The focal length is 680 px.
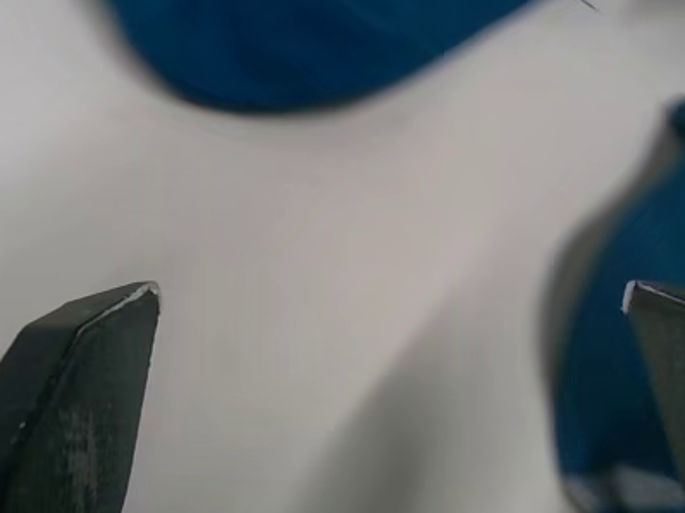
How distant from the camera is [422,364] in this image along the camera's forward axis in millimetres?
142

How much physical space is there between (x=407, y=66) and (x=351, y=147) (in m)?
0.036

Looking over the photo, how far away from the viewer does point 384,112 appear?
17.1 centimetres

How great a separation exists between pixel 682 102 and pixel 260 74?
6.42 inches

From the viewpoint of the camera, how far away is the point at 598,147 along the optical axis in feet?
0.683

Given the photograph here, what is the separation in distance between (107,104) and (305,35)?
5.4 centimetres

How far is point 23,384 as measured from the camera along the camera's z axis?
6.5 cm

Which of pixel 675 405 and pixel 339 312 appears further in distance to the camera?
pixel 339 312

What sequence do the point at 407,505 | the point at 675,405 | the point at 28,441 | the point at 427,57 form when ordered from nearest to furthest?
the point at 28,441
the point at 675,405
the point at 407,505
the point at 427,57

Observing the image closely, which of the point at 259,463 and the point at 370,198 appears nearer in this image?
the point at 259,463

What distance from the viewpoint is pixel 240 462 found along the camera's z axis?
0.115 meters

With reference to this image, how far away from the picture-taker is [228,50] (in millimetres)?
154

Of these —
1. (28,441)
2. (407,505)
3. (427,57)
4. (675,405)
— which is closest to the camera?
(28,441)

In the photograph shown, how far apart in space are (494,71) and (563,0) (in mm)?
64

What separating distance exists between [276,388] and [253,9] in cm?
9.2

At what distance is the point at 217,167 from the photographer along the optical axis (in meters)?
0.142

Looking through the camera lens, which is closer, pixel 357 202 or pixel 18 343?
pixel 18 343

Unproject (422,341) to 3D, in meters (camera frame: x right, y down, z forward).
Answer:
(0.017, 0.018, 0.145)

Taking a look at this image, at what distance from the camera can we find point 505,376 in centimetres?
15.0

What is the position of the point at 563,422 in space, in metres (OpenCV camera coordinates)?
(0.049, 0.037, 0.151)

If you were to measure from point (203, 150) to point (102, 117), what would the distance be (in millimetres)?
21

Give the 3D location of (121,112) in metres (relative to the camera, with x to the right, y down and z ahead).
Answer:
(-0.046, -0.030, 0.138)

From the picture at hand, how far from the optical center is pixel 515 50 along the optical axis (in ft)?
0.694
